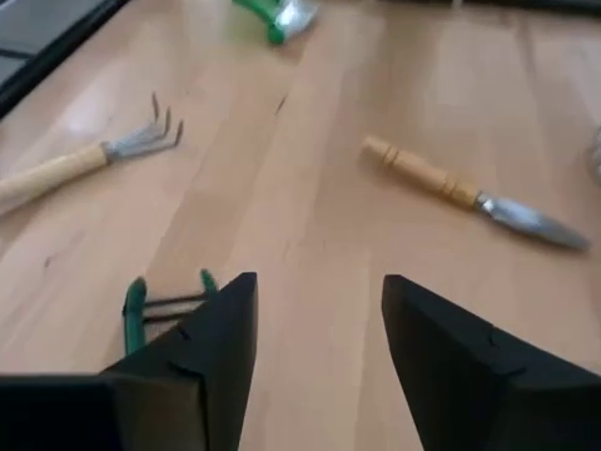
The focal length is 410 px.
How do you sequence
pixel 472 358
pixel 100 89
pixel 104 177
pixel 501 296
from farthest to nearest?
pixel 100 89
pixel 104 177
pixel 501 296
pixel 472 358

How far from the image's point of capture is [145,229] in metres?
0.27

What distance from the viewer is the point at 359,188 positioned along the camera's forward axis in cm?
31.1

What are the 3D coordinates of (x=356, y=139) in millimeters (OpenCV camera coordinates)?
(47, -73, 348)

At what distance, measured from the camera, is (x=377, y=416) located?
21.0 centimetres

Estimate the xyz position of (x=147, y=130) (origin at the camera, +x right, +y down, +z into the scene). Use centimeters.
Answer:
(-12.9, -8.0, 33.7)

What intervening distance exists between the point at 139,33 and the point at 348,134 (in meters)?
0.27

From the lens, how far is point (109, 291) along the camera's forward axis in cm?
24.2

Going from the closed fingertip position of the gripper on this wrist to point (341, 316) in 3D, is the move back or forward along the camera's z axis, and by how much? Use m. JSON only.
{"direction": "forward", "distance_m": 0.134}

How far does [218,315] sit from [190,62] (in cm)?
39.1

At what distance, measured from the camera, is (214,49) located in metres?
0.43

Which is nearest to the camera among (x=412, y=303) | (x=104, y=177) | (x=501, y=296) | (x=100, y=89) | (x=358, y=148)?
(x=412, y=303)

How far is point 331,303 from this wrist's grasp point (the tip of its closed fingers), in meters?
0.14

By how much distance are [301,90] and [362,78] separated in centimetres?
6.8

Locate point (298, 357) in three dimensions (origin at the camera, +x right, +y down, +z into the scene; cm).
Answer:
(-0.1, 7.3, 22.6)

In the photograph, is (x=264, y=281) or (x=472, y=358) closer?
(x=472, y=358)

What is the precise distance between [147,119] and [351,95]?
7.44 inches

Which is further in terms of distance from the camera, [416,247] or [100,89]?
[100,89]

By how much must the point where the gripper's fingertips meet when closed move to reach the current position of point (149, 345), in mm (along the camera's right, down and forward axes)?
(-32, 2, -42)

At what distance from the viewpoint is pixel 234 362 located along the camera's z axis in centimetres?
7.9

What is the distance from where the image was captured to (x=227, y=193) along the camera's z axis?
0.983 feet

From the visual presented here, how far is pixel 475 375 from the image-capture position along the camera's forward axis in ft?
0.21

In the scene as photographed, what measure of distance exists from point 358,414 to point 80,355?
0.15 metres

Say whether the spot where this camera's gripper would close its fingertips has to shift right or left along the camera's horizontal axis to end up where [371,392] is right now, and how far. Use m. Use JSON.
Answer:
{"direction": "right", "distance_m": 0.030}

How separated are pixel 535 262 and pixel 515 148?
0.397 feet

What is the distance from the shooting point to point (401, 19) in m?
0.50
